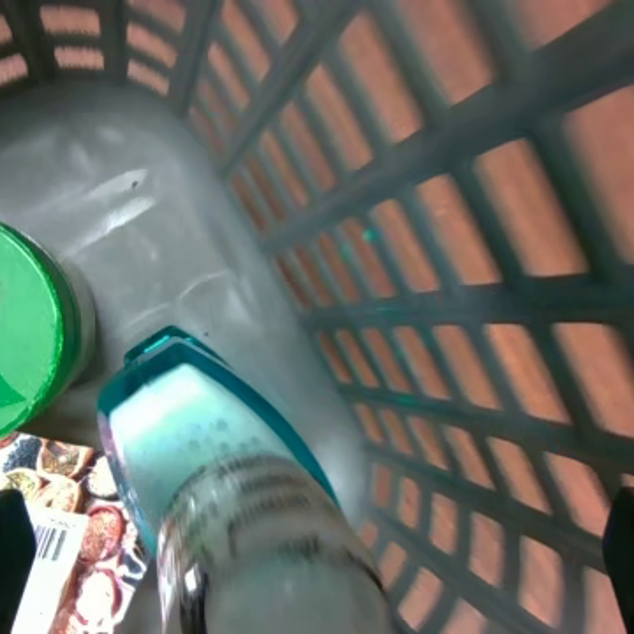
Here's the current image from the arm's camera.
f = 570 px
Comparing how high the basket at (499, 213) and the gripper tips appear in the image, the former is higher.
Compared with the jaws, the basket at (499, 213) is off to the right.
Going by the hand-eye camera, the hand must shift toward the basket up.
